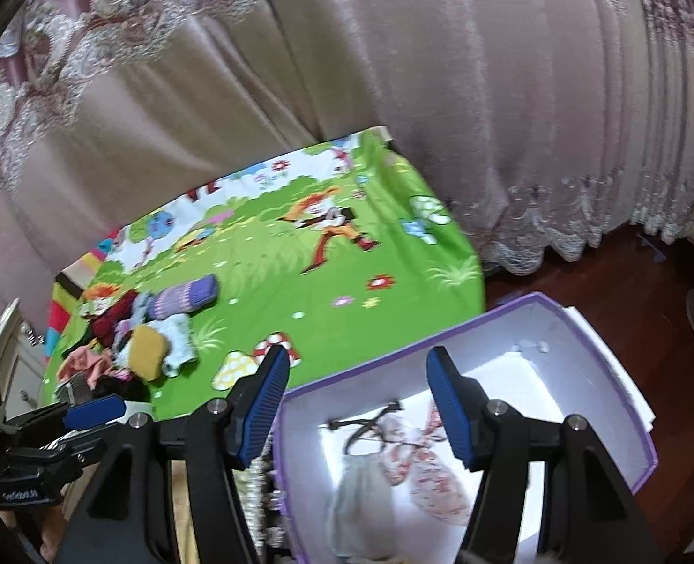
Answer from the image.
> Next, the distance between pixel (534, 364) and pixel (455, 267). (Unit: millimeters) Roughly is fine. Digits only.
169
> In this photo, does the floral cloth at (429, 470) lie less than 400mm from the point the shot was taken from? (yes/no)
Yes
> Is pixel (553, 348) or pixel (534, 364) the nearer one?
pixel (553, 348)
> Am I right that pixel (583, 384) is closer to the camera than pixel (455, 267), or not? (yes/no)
Yes
